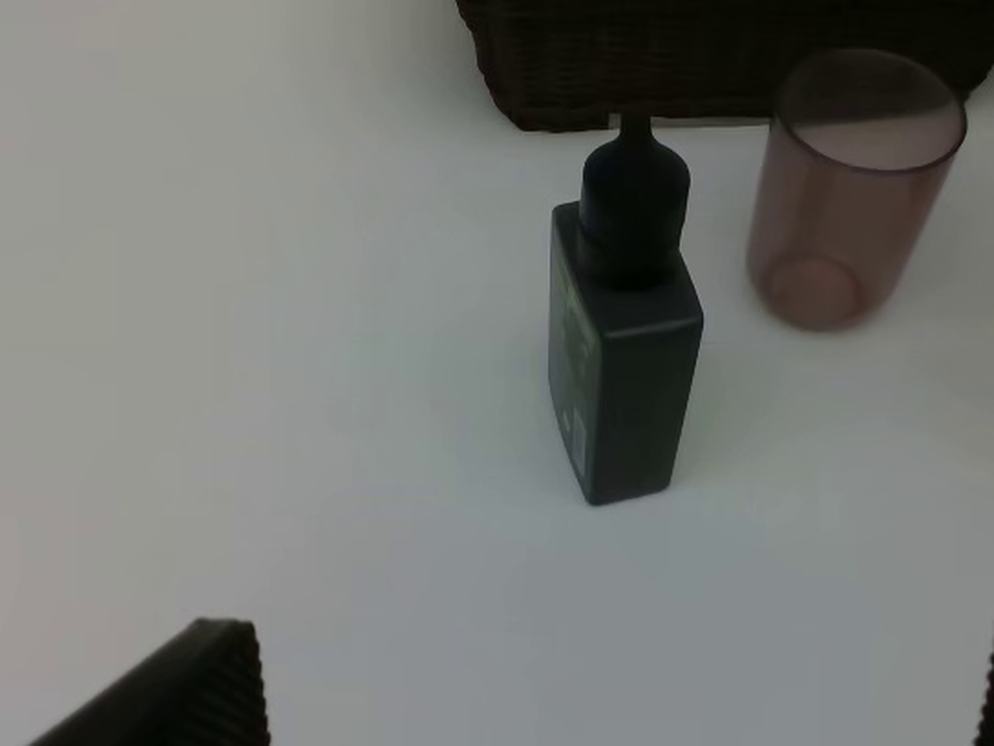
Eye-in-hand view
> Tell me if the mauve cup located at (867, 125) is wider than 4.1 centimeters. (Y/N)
Y
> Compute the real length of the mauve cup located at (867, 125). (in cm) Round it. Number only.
11
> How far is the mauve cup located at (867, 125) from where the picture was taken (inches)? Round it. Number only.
16
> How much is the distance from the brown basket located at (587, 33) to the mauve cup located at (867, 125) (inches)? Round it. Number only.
5
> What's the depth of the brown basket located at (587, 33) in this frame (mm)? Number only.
470
